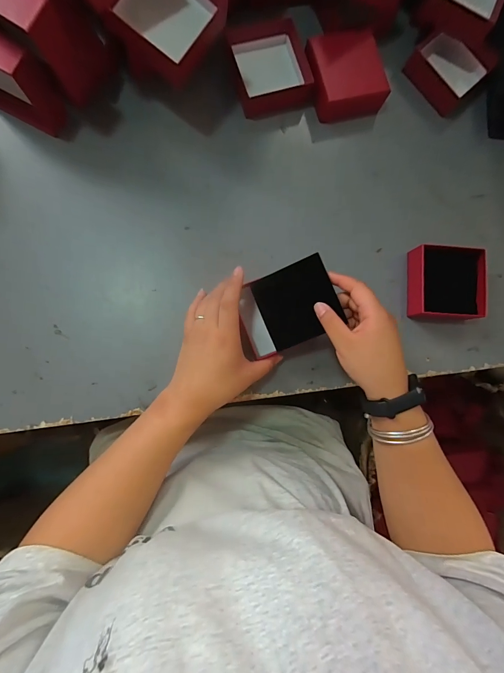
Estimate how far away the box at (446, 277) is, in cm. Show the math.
Edge pixels: (406, 283), (486, 283)
Real span ≈ 10.2 cm
Span in pixels = 486 - 406 = 80 px
Focal length ≈ 320 px
Depth = focal length · real span / span in pixels = 320 · 10.2 / 80 = 40.8 cm
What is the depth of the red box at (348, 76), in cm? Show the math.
Edge pixels: (342, 31), (357, 117)
Real span ≈ 11.2 cm
Span in pixels = √((357 - 342)² + (117 - 31)²) = 87 px
Depth = focal length · real span / span in pixels = 320 · 11.2 / 87 = 41.2 cm
